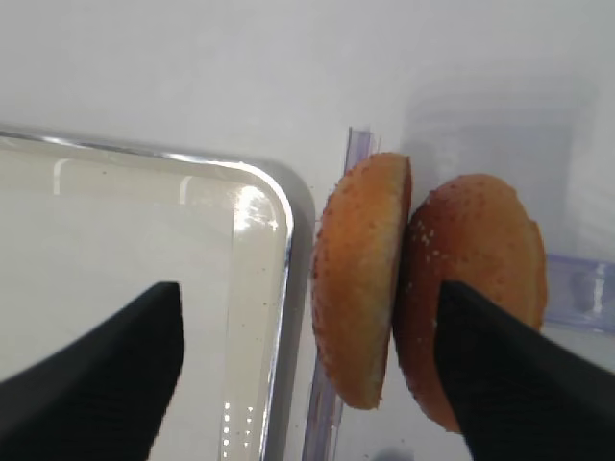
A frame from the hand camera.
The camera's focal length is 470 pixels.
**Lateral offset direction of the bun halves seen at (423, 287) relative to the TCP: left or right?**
right

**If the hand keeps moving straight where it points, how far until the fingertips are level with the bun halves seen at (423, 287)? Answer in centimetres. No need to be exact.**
3

